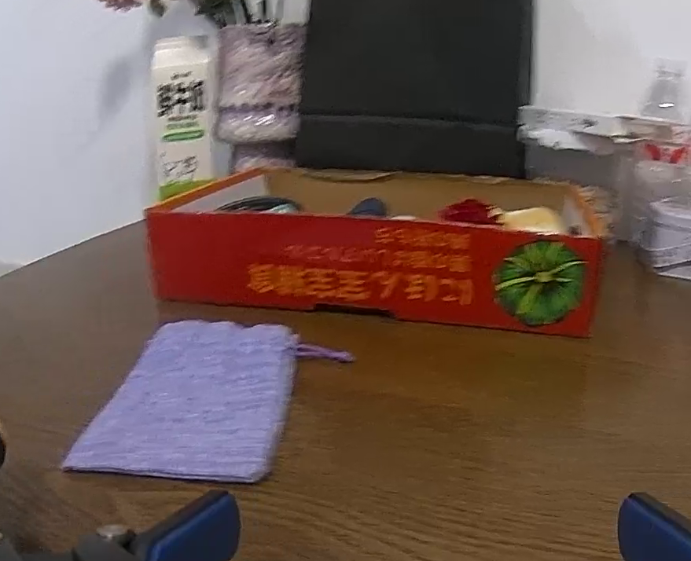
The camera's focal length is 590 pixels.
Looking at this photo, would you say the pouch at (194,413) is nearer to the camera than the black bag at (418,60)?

Yes.

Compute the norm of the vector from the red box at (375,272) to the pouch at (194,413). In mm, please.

About 161 millimeters.

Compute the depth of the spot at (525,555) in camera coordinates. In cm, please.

About 18.5 centimeters.

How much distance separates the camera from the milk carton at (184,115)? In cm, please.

About 67.4 centimeters.

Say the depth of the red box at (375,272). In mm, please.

About 385 millimeters.

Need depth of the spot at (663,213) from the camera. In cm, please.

About 50.0 centimeters.

